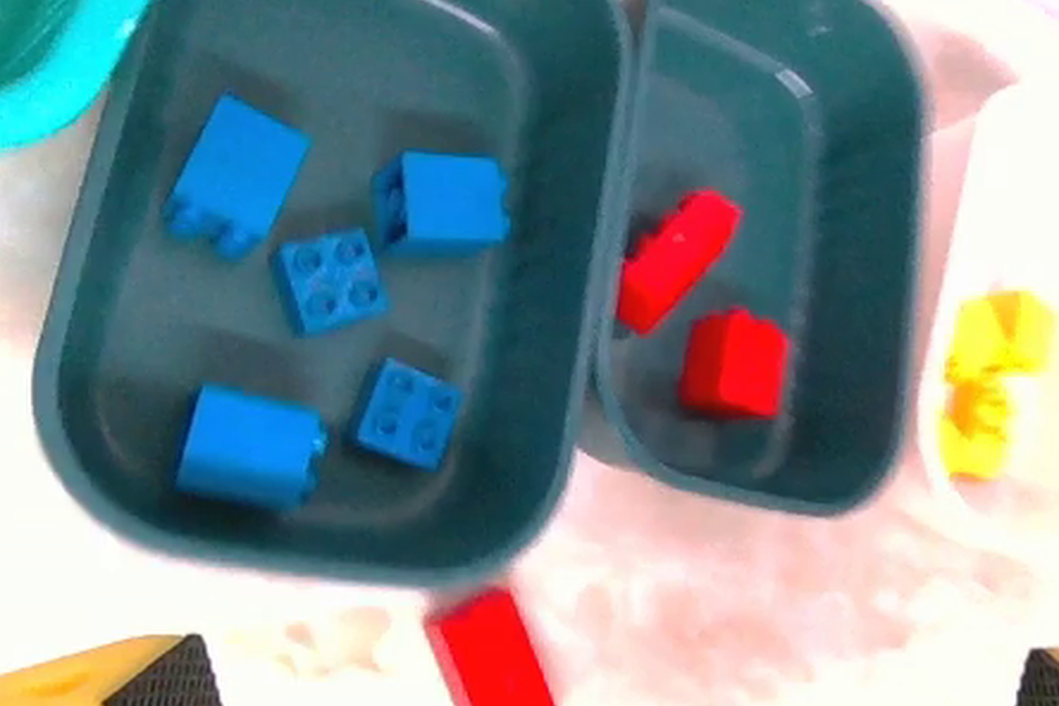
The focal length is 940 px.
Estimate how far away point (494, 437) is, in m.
0.352
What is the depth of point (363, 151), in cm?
36.1
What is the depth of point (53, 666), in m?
0.082
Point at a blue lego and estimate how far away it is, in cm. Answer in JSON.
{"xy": [234, 182], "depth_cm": 30.3}
